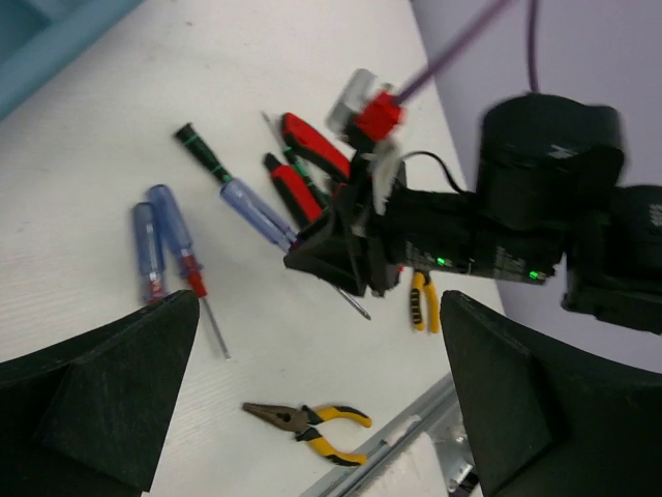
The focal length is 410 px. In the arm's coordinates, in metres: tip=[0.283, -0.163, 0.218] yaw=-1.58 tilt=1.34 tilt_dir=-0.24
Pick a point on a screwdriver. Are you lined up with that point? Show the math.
Screwdriver: pixel (171, 220)
Going straight down, the gripper lands at: (117, 352)
Gap right in the image ≈ 0.020 m
Gap up in the image ≈ 0.112 m
Image right, in the arm's axes = (cos(yaw), sin(yaw)) = (cos(-1.58), sin(-1.58)) = (-0.009, -1.000)
Image up, in the arm's axes = (-sin(yaw), cos(yaw)) = (1.000, -0.009)
Move = gap right × image right + gap up × image up = 0.020 × (-0.009, -1.000) + 0.112 × (1.000, -0.009) = (0.112, -0.021) m
Goal = tip + move = (0.283, -0.163) + (0.112, -0.021) = (0.395, -0.184) m
Length of the move = √(0.112² + (-0.021)²) = 0.114 m
Lined up (within 0.02 m)? 0.114 ≥ 0.02, so no
